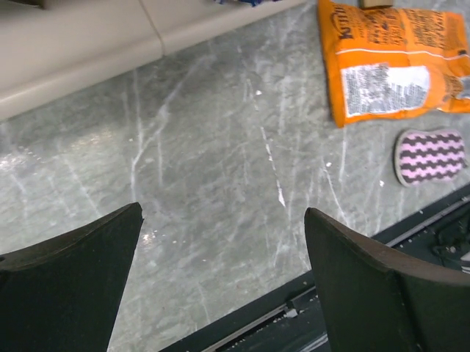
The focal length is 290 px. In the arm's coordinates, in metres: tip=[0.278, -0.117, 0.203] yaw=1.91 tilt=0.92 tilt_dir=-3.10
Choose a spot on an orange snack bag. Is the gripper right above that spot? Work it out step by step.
Orange snack bag: at (397, 62)
Where the gripper would land: (168, 189)
Offset right in the picture ~ 0.307 m
Offset up in the picture ~ 0.178 m
Picture right, in the arm's axes = (cos(yaw), sin(yaw)) = (cos(1.91), sin(1.91)) = (-0.333, 0.943)
Picture up, in the arm's axes = (-sin(yaw), cos(yaw)) = (-0.943, -0.333)
Move = offset right * picture right + offset up * picture up = 0.307 * (-0.333, 0.943) + 0.178 * (-0.943, -0.333) = (-0.270, 0.230) m
New position = tip + move = (0.278, -0.117) + (-0.270, 0.230) = (0.008, 0.113) m
Length of the move = sqrt((-0.270)**2 + 0.230**2) = 0.355 m
Lined up (within 0.02 m)? 0.355 >= 0.02, so no
